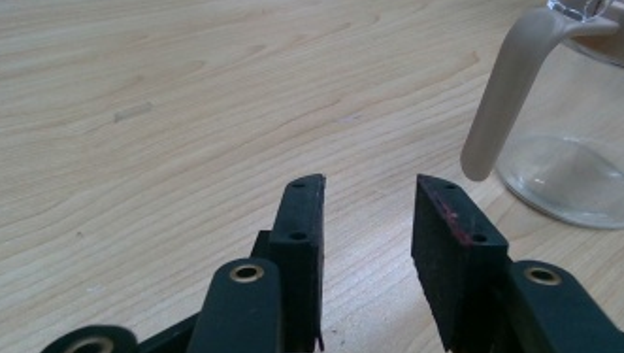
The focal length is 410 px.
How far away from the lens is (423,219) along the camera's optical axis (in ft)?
0.320

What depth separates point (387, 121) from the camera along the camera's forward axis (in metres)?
0.242

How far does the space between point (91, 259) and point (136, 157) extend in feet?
0.210

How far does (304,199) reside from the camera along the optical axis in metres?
0.092

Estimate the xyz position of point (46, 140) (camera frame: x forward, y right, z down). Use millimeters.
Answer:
(222, -140, -19)

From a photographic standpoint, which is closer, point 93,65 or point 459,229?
point 459,229

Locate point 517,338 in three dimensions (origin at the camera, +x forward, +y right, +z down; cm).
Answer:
(6.4, 3.4, 2.6)

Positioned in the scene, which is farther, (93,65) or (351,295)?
(93,65)

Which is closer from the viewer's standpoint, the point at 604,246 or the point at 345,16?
the point at 604,246

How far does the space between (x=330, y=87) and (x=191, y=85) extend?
90 mm

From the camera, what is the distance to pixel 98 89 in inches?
10.31

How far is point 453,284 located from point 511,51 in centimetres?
10.1

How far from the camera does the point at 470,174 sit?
6.76 inches

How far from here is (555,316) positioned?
58mm

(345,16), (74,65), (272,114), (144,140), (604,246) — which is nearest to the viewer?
(604,246)

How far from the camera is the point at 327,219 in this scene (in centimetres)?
18.3

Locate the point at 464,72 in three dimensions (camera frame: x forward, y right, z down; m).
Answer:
(0.293, 0.111, -0.075)

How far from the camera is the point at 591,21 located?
13.1cm

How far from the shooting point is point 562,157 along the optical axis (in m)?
0.169

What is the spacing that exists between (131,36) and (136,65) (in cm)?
4.9

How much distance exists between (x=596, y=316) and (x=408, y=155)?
0.541 feet

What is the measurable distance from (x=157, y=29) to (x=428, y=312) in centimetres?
29.8

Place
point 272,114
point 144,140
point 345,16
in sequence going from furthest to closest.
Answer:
point 345,16 → point 272,114 → point 144,140
